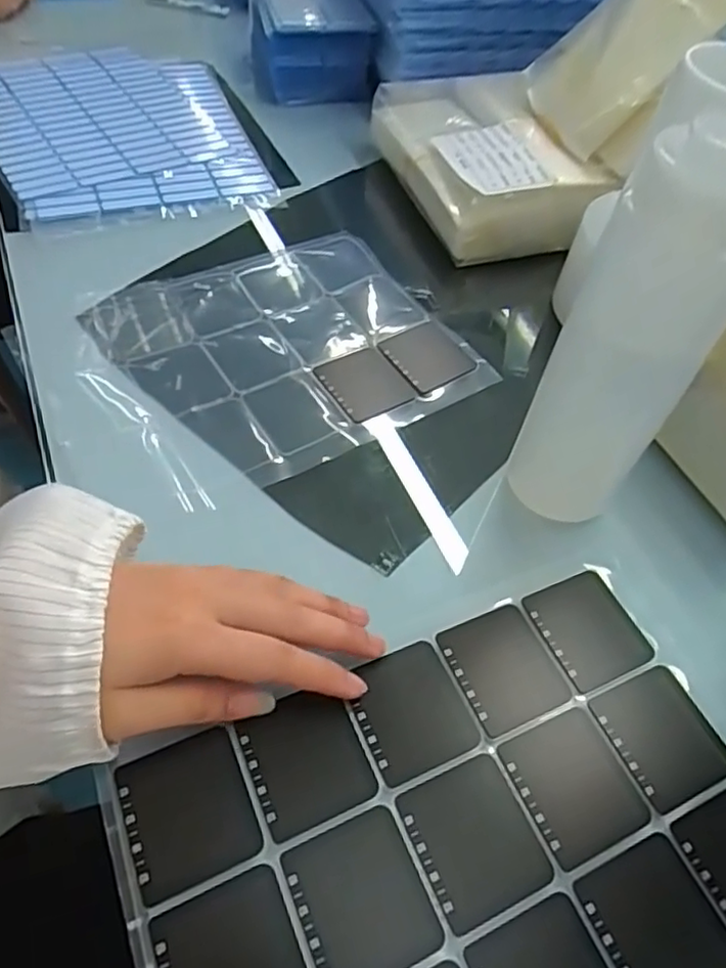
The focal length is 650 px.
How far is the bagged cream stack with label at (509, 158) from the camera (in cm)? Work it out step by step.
Opposite edges: (397, 178), (618, 179)
Physical size ≈ 19.1 cm
Size in the image = √((618 − 397)² + (179 − 178)²) = 221 px
Depth = focal length × physical size ÷ size in the image = 650 × 19.1 ÷ 221 = 56.2 cm
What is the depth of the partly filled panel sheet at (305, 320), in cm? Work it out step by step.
Opposite edges: (81, 315), (499, 379)
Physical size ≈ 29.1 cm
Size in the image = √((499 − 81)² + (379 − 315)²) = 423 px
Depth = focal length × physical size ÷ size in the image = 650 × 29.1 ÷ 423 = 44.7 cm
